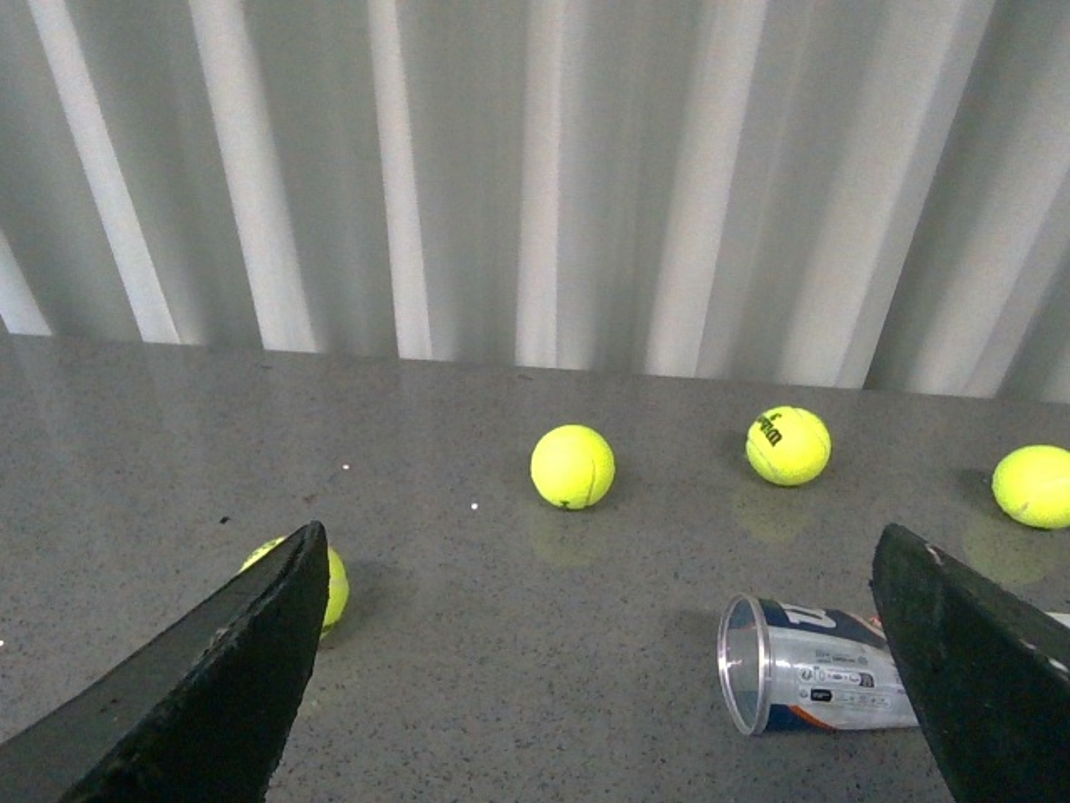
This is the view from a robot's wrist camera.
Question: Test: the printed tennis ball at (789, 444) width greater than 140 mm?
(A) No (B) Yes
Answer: A

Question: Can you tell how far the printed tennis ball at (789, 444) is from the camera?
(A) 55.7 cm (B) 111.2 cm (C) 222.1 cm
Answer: A

